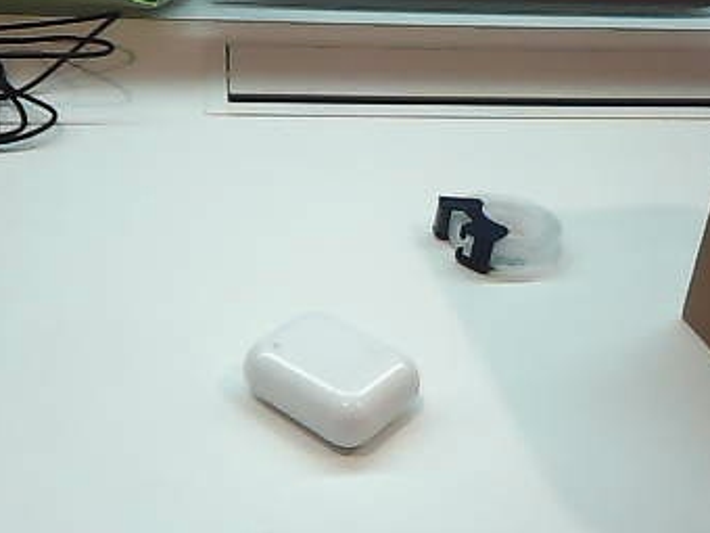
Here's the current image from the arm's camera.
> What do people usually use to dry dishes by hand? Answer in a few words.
A dish towel
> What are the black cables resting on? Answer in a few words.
The white surface
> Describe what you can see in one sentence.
A glossy white rounded case and a clear item with a dark blue piece at one end lie on a white surface, with black cables at the upper left and part of a brown object at the right edge.
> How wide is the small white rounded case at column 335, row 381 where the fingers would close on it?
5.5cm
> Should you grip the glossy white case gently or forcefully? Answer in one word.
Gently
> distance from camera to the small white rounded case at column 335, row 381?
30.9cm
